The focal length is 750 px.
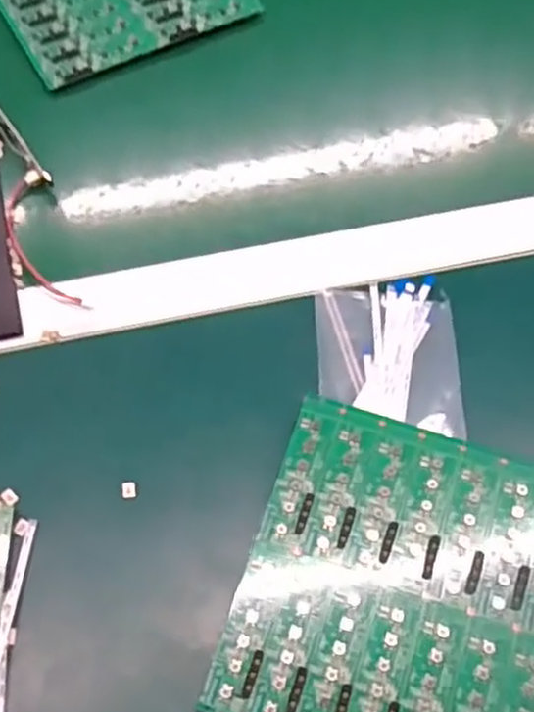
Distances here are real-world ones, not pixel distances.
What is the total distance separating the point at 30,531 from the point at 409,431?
20.9 centimetres

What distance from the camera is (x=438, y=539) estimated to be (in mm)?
383

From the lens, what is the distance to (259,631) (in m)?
0.36

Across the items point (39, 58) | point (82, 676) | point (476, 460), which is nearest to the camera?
point (82, 676)

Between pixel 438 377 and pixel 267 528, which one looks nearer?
pixel 267 528

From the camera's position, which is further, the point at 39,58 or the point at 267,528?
the point at 39,58

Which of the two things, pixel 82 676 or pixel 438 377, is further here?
pixel 438 377

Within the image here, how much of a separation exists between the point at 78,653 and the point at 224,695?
78 mm

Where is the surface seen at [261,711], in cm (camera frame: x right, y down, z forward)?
(-0.3, 16.6, 34.2)

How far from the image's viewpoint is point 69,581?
1.240 feet

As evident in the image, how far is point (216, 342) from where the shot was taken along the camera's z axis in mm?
440

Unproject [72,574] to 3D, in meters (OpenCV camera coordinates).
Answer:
(-0.102, 0.114, 0.379)

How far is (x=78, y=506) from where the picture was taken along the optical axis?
0.39 metres

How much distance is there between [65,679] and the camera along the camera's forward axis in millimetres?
357

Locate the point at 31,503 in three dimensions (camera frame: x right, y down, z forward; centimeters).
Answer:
(-12.6, 7.9, 39.0)

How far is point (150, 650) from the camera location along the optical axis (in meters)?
0.37

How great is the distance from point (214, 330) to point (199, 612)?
6.31 inches

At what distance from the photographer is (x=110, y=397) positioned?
0.42 meters

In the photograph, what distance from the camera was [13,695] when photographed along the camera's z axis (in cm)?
34.6

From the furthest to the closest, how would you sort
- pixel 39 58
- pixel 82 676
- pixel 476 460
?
pixel 39 58
pixel 476 460
pixel 82 676

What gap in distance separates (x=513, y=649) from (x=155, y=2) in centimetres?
49.8

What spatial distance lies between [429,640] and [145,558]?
0.487 feet

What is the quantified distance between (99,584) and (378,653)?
145 mm
